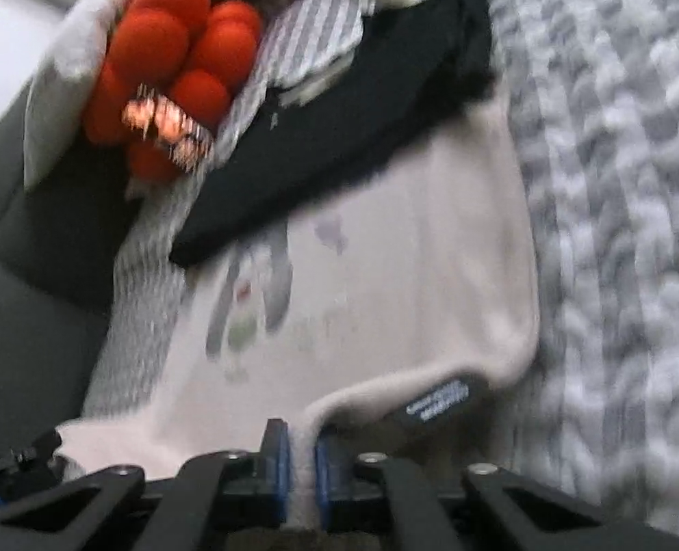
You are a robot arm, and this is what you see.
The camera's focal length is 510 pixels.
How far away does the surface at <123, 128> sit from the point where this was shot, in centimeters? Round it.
77 centimeters
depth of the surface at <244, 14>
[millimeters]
790 millimeters
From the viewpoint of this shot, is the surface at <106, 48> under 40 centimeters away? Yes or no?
no
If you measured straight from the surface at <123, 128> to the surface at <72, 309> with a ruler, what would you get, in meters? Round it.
0.36 meters
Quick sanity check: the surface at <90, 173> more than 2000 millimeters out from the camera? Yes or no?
no
